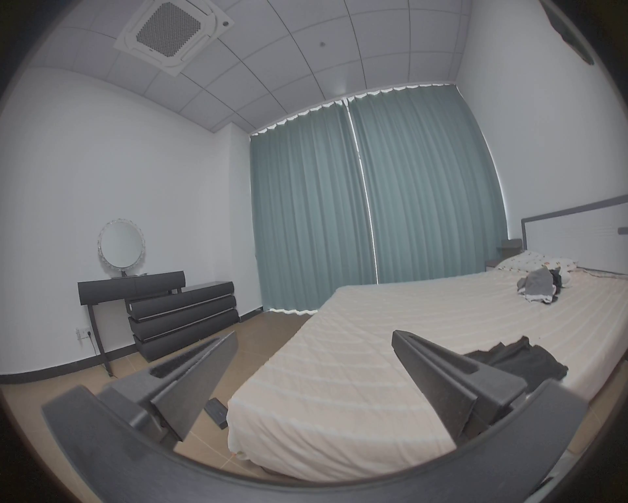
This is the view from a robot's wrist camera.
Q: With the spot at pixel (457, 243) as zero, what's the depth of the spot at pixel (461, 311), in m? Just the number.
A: -0.90
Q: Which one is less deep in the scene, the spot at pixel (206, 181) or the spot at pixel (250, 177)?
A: spot at pixel (206, 181)
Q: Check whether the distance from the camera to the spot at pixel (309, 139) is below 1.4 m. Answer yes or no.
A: No
